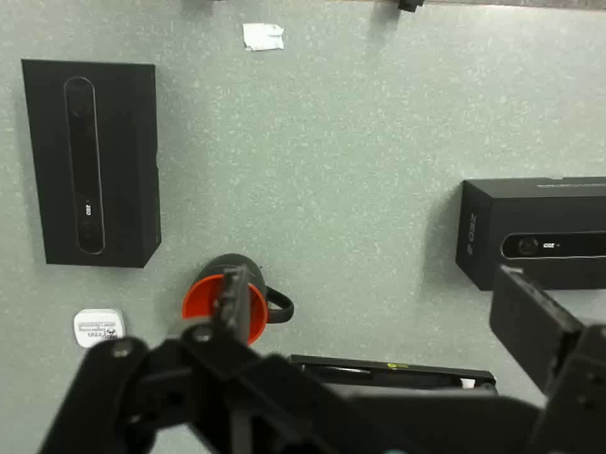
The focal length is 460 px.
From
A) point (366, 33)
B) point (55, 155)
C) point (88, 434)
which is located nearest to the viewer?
point (88, 434)

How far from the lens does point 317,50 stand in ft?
1.569

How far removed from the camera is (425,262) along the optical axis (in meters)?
0.551

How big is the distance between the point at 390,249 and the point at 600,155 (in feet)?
0.801

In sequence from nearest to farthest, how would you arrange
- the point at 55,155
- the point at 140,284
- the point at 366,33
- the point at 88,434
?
the point at 88,434
the point at 55,155
the point at 366,33
the point at 140,284

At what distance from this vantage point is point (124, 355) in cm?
10.3

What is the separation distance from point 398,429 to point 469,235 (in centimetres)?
45.6

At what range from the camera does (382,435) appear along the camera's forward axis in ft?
0.246

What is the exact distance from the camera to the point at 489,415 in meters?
0.091

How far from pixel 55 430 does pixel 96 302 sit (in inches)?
20.87

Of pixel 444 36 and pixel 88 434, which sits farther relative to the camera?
pixel 444 36

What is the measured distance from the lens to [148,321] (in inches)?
22.59

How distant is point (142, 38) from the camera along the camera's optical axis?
0.470 m

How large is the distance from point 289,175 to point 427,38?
198 mm

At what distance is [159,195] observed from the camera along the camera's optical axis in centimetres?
51.9

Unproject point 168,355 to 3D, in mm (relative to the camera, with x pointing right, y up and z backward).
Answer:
(-33, -32, -113)

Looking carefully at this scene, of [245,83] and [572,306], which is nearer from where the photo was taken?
[245,83]

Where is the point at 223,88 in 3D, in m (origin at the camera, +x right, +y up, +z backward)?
(-0.085, 0.147, -0.488)

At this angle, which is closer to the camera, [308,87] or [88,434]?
[88,434]

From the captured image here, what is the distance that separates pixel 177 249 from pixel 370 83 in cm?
28.8

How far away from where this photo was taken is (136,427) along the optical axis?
0.106 metres

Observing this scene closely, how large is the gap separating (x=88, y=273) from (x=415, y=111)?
425 mm

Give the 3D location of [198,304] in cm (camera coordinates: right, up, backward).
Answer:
(-11.6, -8.7, -50.8)
